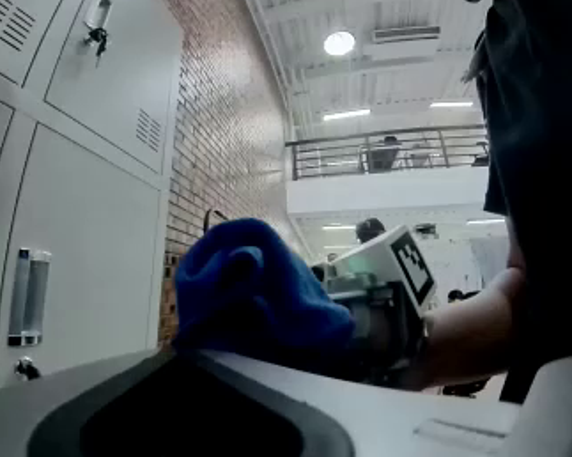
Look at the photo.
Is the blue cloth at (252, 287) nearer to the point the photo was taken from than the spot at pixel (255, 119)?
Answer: yep
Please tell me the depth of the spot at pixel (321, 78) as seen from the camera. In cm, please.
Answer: I'd estimate 484.1 centimeters.
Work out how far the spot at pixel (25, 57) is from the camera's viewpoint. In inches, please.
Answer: I'd say 6.7 inches.
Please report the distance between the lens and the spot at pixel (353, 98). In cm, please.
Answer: It's 519.2 centimeters away.
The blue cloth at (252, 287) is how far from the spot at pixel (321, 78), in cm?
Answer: Just about 553.5 centimeters.
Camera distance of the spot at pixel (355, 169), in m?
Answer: About 5.162 meters from the camera.
